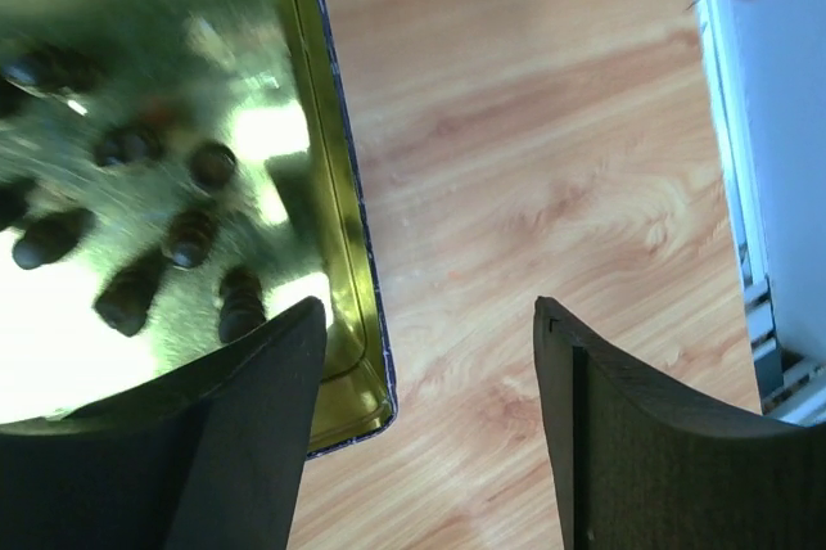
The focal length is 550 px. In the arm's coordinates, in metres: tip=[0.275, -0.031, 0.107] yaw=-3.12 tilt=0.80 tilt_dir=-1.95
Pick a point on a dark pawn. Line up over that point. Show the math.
Dark pawn: pixel (53, 235)
Going straight down, the gripper lands at: (366, 261)
Gap right in the image ≈ -0.105 m
Gap up in the image ≈ 0.014 m
Image right, in the arm's axes = (cos(yaw), sin(yaw)) = (cos(-3.12), sin(-3.12)) = (-1.000, -0.022)
Image up, in the arm's axes = (-sin(yaw), cos(yaw)) = (0.022, -1.000)
Move = gap right × image right + gap up × image up = -0.105 × (-1.000, -0.022) + 0.014 × (0.022, -1.000) = (0.105, -0.012) m
Goal = tip + move = (0.275, -0.031) + (0.105, -0.012) = (0.380, -0.043) m
Distance to move = √(0.105² + (-0.012)²) = 0.106 m
Lined up to begin with (within 0.02 m)? 0.106 ≥ 0.02, so no
